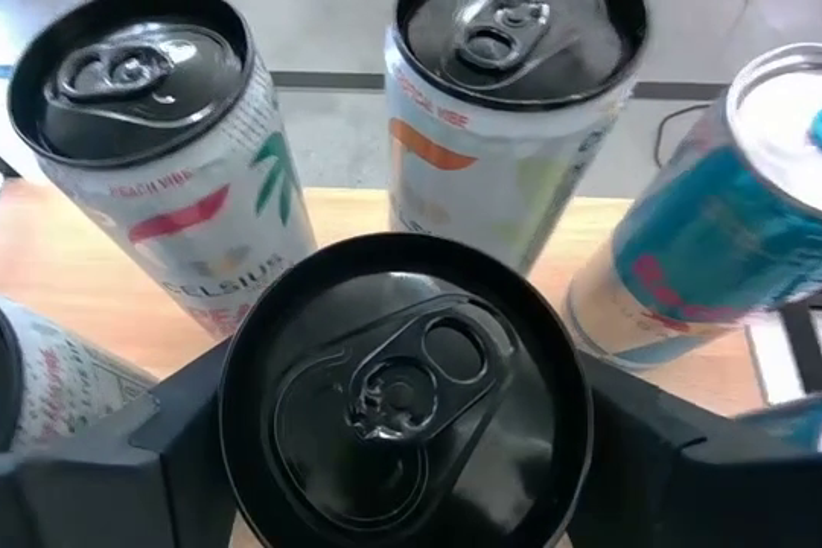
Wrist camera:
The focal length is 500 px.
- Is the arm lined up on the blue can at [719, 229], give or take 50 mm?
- no
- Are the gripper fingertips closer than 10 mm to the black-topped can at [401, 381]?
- no
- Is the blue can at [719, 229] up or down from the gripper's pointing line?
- up
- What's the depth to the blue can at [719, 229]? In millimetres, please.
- ~124 mm
